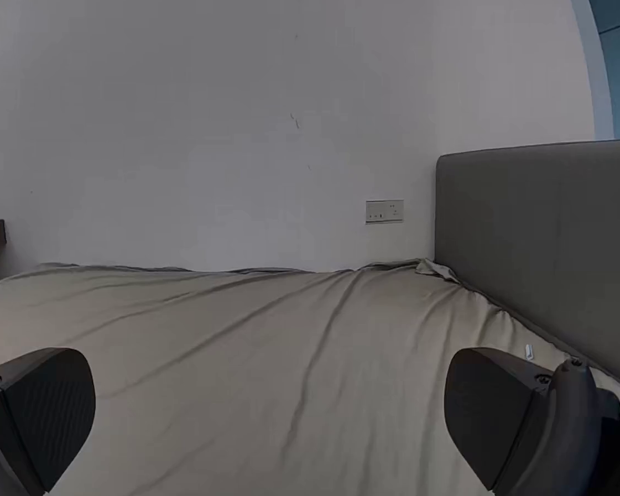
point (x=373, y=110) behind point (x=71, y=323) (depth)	1.7 feet
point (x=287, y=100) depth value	4.0 feet
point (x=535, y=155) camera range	2.3 feet
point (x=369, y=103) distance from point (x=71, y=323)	4.6 feet
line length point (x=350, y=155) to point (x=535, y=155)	2.5 feet
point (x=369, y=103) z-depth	4.1 feet
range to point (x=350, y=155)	4.3 feet
